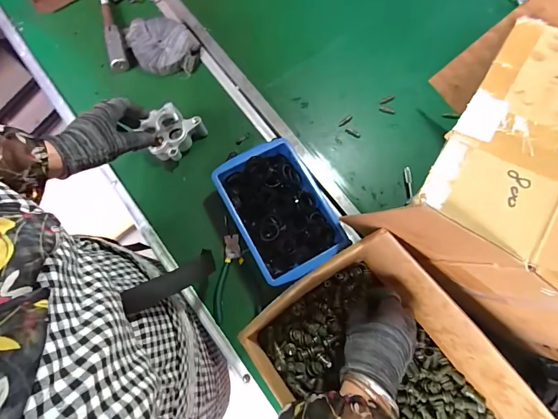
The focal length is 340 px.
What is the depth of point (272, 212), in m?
0.512
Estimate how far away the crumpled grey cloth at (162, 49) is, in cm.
63.4
